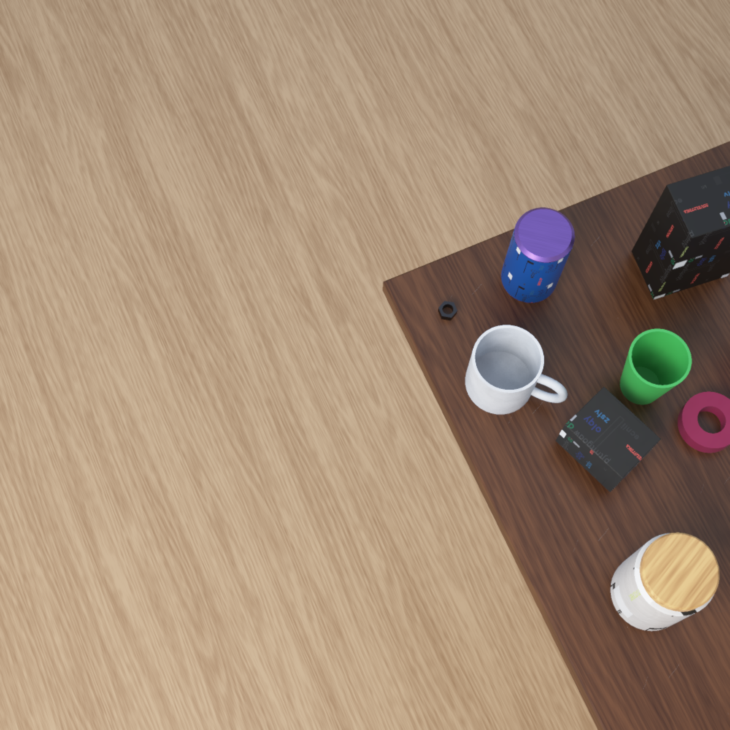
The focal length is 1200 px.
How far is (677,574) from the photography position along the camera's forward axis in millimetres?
1166

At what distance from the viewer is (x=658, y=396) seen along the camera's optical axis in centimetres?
132.8

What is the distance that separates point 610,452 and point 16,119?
1.678 meters

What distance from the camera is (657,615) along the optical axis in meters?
1.191

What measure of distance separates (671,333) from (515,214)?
3.862 ft

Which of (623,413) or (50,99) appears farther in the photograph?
(50,99)

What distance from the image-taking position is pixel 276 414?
2.295m

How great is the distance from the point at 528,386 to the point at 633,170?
132.3 centimetres

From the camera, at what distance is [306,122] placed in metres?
2.510

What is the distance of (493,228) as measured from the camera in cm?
243.6

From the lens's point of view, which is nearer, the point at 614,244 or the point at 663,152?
the point at 614,244

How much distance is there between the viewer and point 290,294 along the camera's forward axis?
7.804 ft

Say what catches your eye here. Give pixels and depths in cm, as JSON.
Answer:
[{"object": "cup", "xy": [654, 366], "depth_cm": 136.8}]

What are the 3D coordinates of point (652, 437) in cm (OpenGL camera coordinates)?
(30.8, -7.8, -129.0)

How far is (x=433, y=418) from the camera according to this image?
2298 millimetres

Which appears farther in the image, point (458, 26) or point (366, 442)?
point (458, 26)

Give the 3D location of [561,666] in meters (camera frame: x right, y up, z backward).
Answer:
(0.350, -0.537, -2.147)

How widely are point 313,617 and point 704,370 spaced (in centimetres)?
102.4
